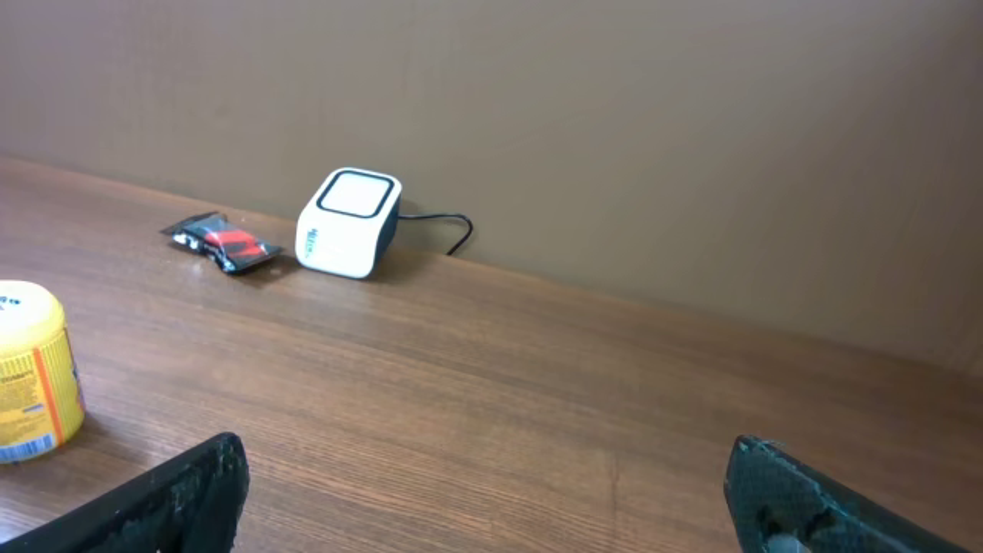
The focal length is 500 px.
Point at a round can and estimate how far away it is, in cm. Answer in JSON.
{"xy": [42, 406], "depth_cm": 27.7}
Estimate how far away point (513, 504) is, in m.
0.317
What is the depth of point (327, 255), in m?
0.542
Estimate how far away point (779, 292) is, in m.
0.620
